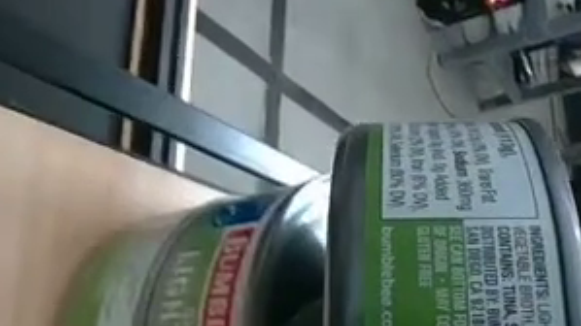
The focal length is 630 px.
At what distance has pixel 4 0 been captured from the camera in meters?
0.34

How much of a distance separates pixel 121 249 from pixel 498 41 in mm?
3171

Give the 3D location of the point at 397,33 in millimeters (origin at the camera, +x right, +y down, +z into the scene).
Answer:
(479, -567, 2803)

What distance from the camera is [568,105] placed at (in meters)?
4.82

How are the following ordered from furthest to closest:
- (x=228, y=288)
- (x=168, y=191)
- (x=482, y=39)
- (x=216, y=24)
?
1. (x=482, y=39)
2. (x=216, y=24)
3. (x=168, y=191)
4. (x=228, y=288)

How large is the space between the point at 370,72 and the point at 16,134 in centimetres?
239.9

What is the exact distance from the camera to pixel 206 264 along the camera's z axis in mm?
139

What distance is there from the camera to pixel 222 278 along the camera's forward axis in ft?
0.44

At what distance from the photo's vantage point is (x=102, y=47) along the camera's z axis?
386mm

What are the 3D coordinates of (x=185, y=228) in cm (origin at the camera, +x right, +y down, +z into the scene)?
(-2.4, 1.6, 15.5)

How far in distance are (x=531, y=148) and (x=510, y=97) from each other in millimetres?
3650

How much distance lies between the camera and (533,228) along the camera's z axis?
3.29 inches

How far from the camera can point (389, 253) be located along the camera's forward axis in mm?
84

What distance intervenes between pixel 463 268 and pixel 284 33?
2.03 metres

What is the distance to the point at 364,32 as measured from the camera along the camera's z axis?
253.4cm

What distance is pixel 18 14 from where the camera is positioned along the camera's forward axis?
348mm

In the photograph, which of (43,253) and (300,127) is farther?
(300,127)

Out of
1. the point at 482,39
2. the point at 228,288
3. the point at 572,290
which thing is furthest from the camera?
the point at 482,39

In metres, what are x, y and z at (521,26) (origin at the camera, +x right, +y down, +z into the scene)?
(1.137, -0.675, 3.026)

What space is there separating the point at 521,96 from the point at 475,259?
3670 mm

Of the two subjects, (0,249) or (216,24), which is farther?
(216,24)

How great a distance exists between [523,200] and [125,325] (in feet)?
0.31

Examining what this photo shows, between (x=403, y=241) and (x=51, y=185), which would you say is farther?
(x=51, y=185)
